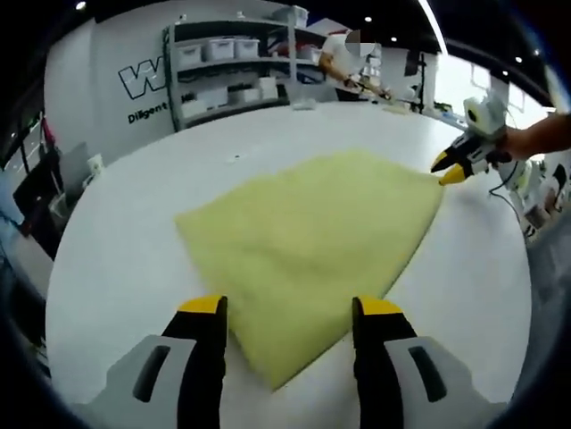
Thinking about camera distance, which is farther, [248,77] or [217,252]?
[248,77]

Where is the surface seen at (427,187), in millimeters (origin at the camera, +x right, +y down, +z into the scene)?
(238, -46, 260)

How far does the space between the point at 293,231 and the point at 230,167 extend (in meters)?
0.21

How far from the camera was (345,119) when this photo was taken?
0.68 metres

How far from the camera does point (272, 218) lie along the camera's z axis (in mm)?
210

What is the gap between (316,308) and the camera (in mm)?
124

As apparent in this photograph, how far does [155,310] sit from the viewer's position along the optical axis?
0.12 metres

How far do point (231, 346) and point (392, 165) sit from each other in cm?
37.1

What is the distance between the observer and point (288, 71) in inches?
95.78

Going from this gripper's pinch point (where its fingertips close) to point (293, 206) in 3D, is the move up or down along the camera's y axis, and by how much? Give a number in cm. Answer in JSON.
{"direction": "up", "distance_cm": 5.9}

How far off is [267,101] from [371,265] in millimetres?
2415

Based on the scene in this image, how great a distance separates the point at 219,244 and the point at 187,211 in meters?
0.10

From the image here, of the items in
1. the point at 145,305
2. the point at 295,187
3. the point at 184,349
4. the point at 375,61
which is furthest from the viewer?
the point at 375,61

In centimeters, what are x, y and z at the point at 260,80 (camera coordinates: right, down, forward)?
(-34.7, -163.6, 190.4)

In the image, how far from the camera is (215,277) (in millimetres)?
152

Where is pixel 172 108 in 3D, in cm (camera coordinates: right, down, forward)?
(-144.4, -130.4, 175.7)

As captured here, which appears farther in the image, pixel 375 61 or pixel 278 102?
pixel 375 61

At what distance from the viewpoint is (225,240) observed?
183 mm

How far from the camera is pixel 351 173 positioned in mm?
293

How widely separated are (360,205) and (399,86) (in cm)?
519.0

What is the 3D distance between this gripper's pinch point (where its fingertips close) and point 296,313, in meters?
0.02

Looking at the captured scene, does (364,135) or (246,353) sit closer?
(246,353)

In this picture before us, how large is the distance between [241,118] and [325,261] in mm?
815

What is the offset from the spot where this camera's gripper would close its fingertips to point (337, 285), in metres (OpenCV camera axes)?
(0.041, 0.007, 0.017)

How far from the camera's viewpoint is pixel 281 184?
0.885 feet

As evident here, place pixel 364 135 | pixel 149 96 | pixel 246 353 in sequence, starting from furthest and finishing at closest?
pixel 149 96 > pixel 364 135 > pixel 246 353

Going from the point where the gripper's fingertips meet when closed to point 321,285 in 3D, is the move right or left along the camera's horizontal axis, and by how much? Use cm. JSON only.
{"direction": "right", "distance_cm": 2.8}
